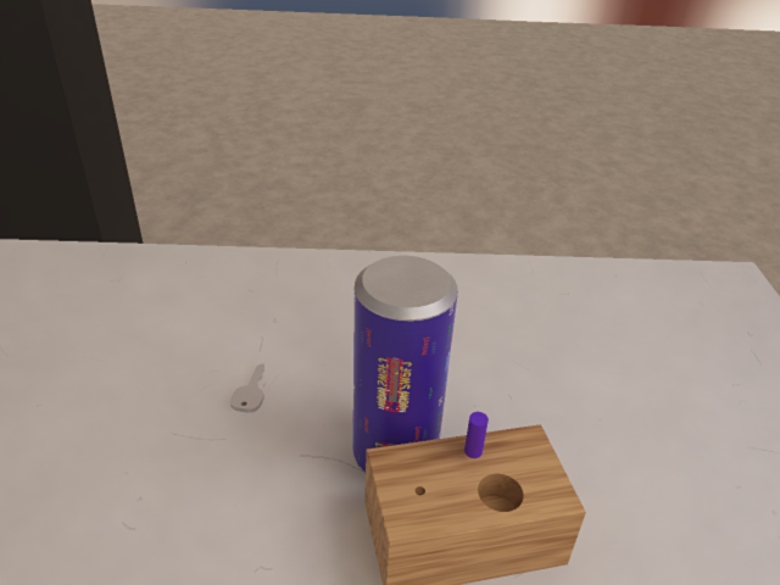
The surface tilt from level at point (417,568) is 90 degrees.
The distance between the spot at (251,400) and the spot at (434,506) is 16 cm.
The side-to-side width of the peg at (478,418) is 1 cm.
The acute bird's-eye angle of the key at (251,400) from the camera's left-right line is 81 degrees.
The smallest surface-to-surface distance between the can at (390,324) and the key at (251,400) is 7 cm.
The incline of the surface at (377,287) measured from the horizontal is 0 degrees.
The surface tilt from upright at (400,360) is 0 degrees.
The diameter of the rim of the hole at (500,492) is 2 cm.
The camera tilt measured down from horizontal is 37 degrees.
